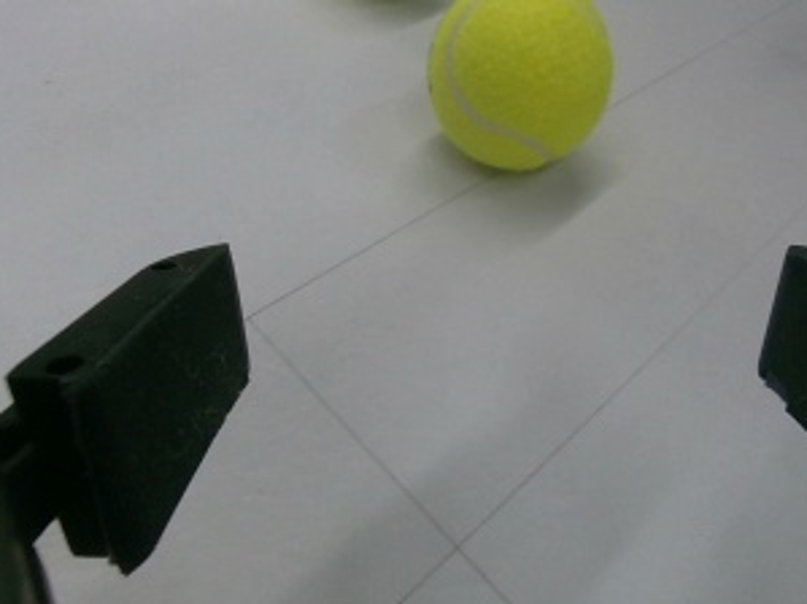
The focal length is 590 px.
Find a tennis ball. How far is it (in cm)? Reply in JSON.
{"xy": [519, 60], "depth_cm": 18.3}
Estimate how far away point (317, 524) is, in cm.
14.1
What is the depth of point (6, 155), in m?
0.216
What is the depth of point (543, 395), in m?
0.170
